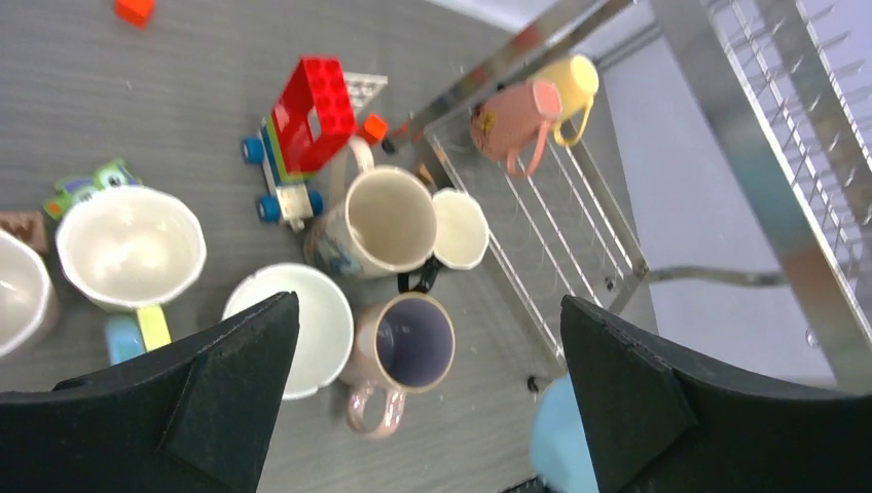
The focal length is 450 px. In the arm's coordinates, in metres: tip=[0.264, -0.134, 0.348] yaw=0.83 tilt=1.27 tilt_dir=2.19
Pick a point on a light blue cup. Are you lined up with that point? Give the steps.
Light blue cup: pixel (561, 464)
Going straight down, the gripper lands at: (227, 363)
Error right in the image ~ 0.140 m
Error up in the image ~ -0.067 m
Image right, in the arm's axes = (cos(yaw), sin(yaw)) = (cos(0.83), sin(0.83)) = (0.675, 0.738)
Image up, in the arm's axes = (-sin(yaw), cos(yaw)) = (-0.738, 0.675)
Move = error right * image right + error up * image up = 0.140 * (0.675, 0.738) + (-0.067) * (-0.738, 0.675) = (0.144, 0.058) m
New position = tip + move = (0.264, -0.134) + (0.144, 0.058) = (0.408, -0.076) m
Length of the move = sqrt(0.144**2 + 0.058**2) = 0.155 m
Lined up (within 0.02 m)? 0.155 >= 0.02, so no
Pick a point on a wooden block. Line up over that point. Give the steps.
Wooden block: pixel (23, 225)
Going straight down, the gripper lands at: (227, 363)
Error right in the image ~ -0.162 m
Error up in the image ~ 0.091 m
Image right, in the arm's axes = (cos(yaw), sin(yaw)) = (cos(0.83), sin(0.83)) = (0.675, 0.738)
Image up, in the arm's axes = (-sin(yaw), cos(yaw)) = (-0.738, 0.675)
Move = error right * image right + error up * image up = -0.162 * (0.675, 0.738) + 0.091 * (-0.738, 0.675) = (-0.177, -0.058) m
New position = tip + move = (0.264, -0.134) + (-0.177, -0.058) = (0.087, -0.192) m
Length of the move = sqrt((-0.177)**2 + (-0.058)**2) = 0.186 m
Lined up already (within 0.02 m)? 0.186 >= 0.02, so no
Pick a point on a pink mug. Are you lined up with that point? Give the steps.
Pink mug: pixel (513, 120)
Going straight down, the gripper lands at: (227, 363)
Error right in the image ~ 0.260 m
Error up in the image ~ 0.293 m
Image right, in the arm's axes = (cos(yaw), sin(yaw)) = (cos(0.83), sin(0.83)) = (0.675, 0.738)
Image up, in the arm's axes = (-sin(yaw), cos(yaw)) = (-0.738, 0.675)
Move = error right * image right + error up * image up = 0.260 * (0.675, 0.738) + 0.293 * (-0.738, 0.675) = (-0.041, 0.390) m
New position = tip + move = (0.264, -0.134) + (-0.041, 0.390) = (0.223, 0.256) m
Length of the move = sqrt((-0.041)**2 + 0.390**2) = 0.392 m
Lined up (within 0.02 m)? 0.392 >= 0.02, so no
